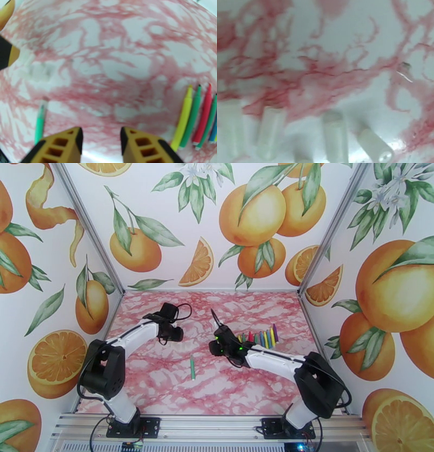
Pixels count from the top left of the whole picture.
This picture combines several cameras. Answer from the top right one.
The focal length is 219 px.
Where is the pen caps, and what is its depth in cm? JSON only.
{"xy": [271, 133], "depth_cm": 15.0}
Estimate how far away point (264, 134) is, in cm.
15.0
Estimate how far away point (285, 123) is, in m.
0.151
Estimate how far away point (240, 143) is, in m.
0.149
